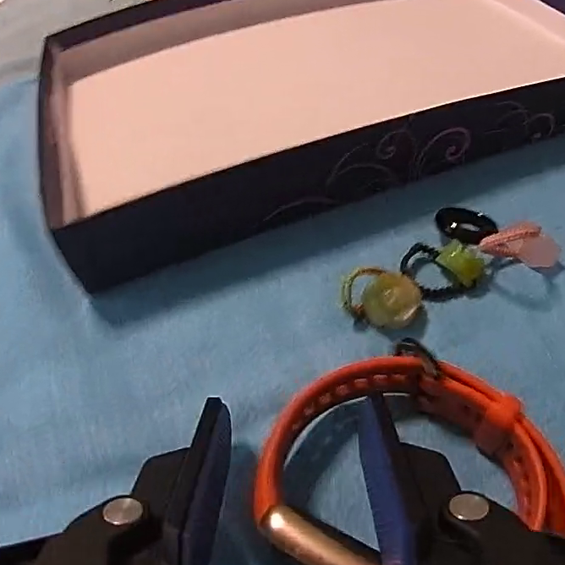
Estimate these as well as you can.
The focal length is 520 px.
[INFO] the green bead at pixel (x=391, y=300) grasp width: 1.8 centimeters.
[INFO] the green bead at pixel (x=391, y=300) range from camera: 15.2 centimeters.
